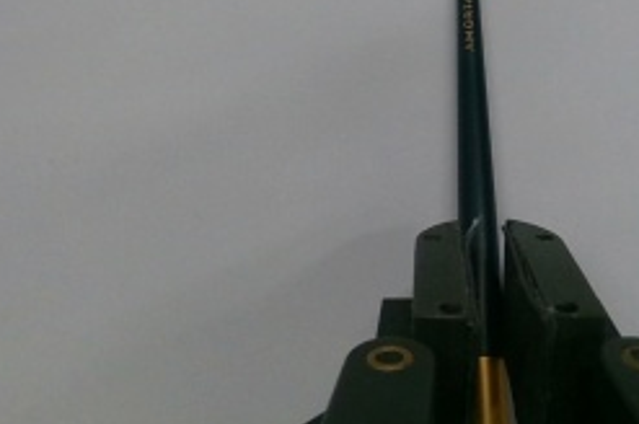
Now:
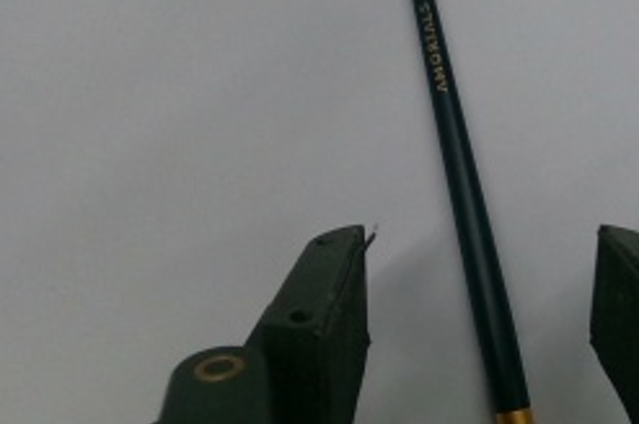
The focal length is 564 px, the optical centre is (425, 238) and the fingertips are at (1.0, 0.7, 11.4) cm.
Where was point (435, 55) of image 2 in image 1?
[469, 21]
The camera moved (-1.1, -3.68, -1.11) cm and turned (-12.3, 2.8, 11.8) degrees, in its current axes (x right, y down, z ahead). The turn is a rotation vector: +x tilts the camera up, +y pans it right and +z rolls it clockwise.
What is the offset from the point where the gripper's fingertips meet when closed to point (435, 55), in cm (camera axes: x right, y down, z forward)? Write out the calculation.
In image 1: (469, 21)
Lens distortion: small
Without the rotation = (469, 21) rotated by (12.3, -2.8, -11.8) degrees = (381, -134)
Disparity in y = -134 - 55 = -189 px
Pixels from centre = -134 - 238 = -372 px
Depth = (focal length * move down - pixels from centre * move ahead) / disparity = (564 * (-3.68) - (-372) * (-1.11)) / (-189) = (-2075.52 - 412.92) / (-189) = -2488.44 / (-189) = 13.2 cm
Right of the camera = (x - centre x) * depth / focal length = (435 - 425) * 13.2 / 564 = 0.2 cm
Down from the camera = (y - centre y) * depth / focal length = (55 - 238) * 13.2 / 564 = -4.3 cm
Offset = (right, down, depth) - fingertips = (0.2, -4.3, 13.2) - (1.0, 0.7, 11.4) = (-0.8, -5.0, 1.8) cm
Is that point where the fingertips would close? no
